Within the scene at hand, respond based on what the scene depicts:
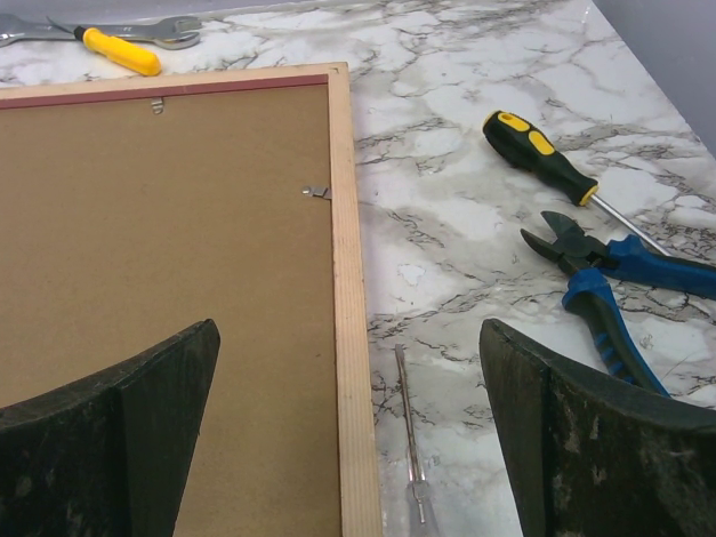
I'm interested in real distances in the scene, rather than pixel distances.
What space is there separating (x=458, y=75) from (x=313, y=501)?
0.322 m

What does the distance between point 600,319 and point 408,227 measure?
0.116 m

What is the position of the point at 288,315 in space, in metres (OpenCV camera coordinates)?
(-0.036, 0.024, 0.232)

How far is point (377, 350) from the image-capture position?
22.9cm

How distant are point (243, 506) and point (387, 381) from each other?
8.4 cm

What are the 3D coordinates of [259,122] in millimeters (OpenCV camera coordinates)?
(-70, -104, 320)

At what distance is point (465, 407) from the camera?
0.691ft

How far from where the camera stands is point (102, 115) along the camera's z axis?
0.333 metres

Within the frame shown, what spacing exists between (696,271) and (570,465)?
0.198 meters

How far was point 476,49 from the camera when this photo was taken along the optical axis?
379 millimetres

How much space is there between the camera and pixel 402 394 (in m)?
0.215

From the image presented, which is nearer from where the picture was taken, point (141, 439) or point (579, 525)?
point (579, 525)

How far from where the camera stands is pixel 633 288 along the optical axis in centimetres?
24.2

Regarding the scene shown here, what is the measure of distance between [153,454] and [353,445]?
103mm

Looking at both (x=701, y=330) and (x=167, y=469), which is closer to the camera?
(x=167, y=469)

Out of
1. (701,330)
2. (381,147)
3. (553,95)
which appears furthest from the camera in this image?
(553,95)

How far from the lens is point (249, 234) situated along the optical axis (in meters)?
0.263

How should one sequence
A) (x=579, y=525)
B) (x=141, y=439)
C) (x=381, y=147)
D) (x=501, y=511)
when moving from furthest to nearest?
1. (x=381, y=147)
2. (x=501, y=511)
3. (x=141, y=439)
4. (x=579, y=525)

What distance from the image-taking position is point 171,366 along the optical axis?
0.116m

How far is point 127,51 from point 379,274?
0.998 feet

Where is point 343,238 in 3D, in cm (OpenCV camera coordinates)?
(-0.8, -1.7, 25.3)

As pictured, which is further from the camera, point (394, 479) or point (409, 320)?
point (409, 320)

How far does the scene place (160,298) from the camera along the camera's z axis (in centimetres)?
24.1
